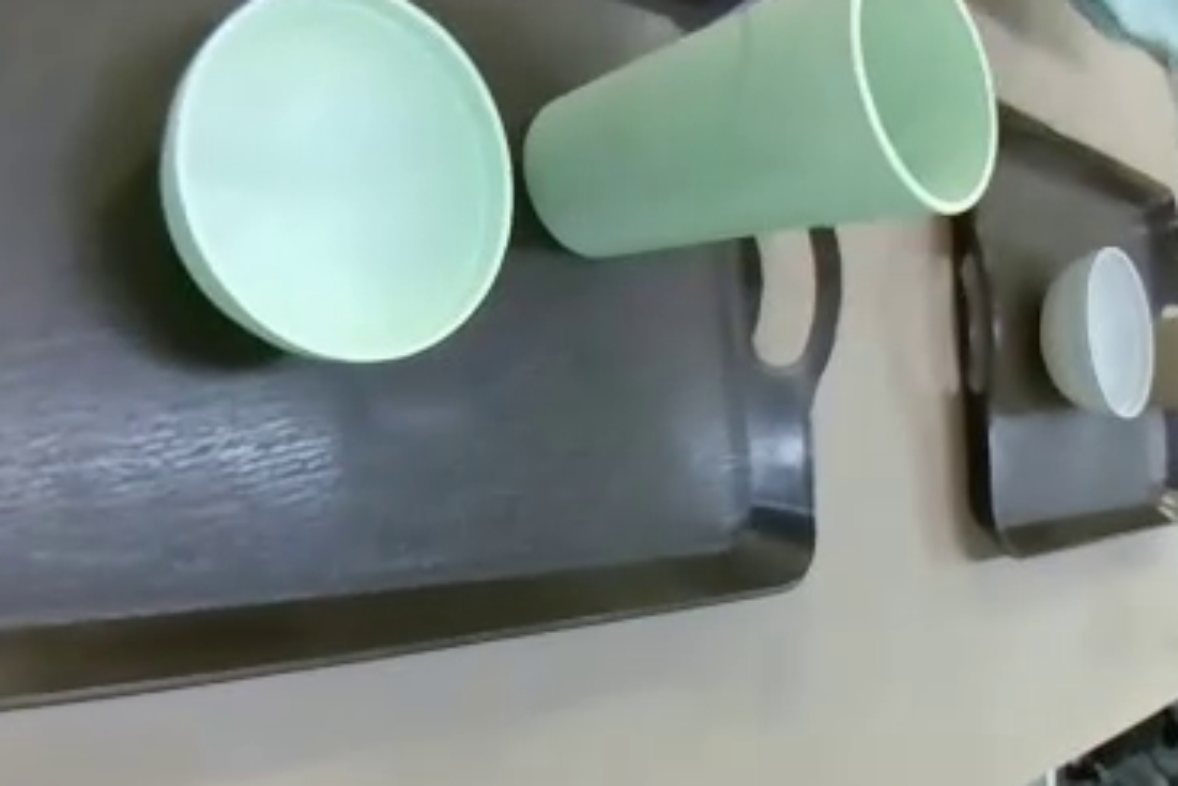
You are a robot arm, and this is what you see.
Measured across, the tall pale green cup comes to 7.9 cm.
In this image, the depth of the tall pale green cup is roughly 35.8 cm.
